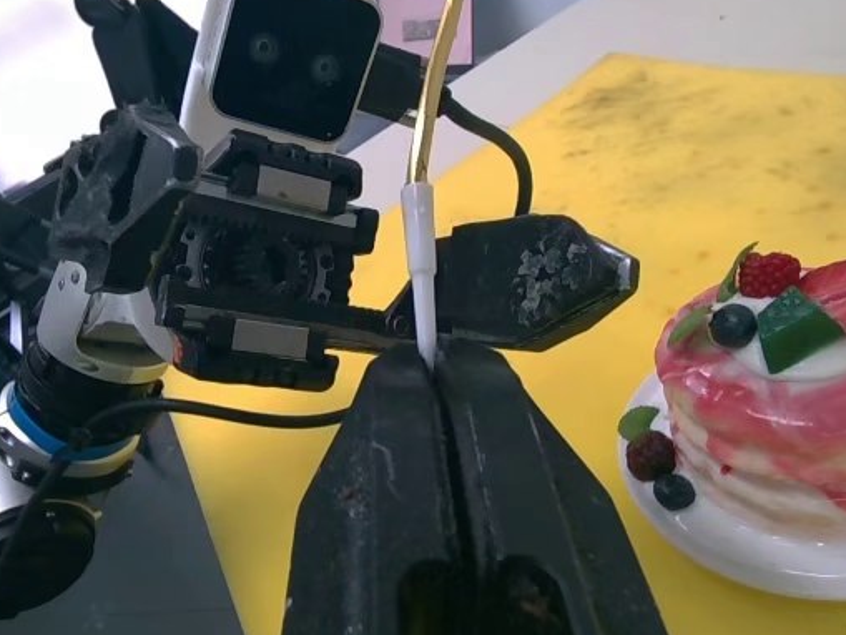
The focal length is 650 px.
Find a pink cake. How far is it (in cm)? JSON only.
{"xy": [796, 444], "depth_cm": 19.6}
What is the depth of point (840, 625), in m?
0.21
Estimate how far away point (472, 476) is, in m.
0.07
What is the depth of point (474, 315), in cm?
14.8
